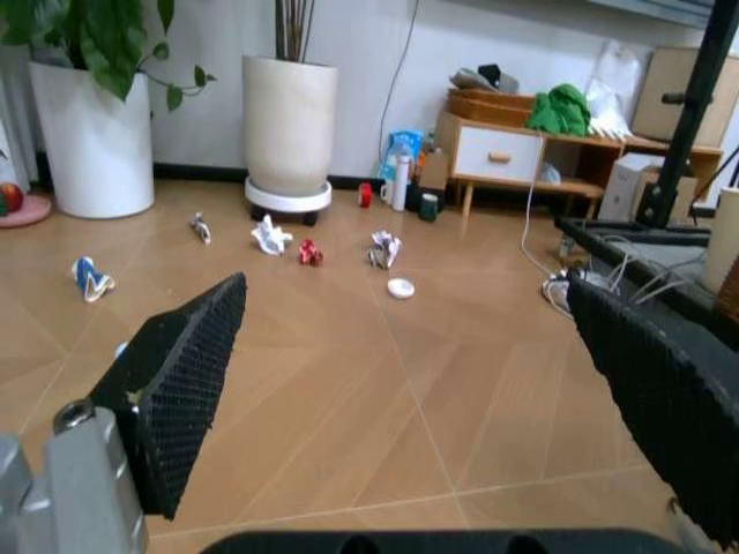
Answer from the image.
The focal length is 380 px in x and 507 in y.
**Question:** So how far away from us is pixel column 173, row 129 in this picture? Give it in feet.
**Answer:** 6.0 feet

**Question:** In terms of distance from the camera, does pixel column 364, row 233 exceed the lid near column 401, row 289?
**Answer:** Yes

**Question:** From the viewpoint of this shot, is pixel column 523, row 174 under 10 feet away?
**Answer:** Yes

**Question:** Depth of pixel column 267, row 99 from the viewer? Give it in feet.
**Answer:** 4.7 feet

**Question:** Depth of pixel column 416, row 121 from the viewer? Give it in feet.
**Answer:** 6.8 feet

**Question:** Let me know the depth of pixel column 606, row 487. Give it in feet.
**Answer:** 2.5 feet

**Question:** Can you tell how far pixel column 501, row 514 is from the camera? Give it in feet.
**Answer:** 2.3 feet

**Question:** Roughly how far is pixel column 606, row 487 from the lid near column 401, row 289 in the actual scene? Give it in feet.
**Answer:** 2.3 feet

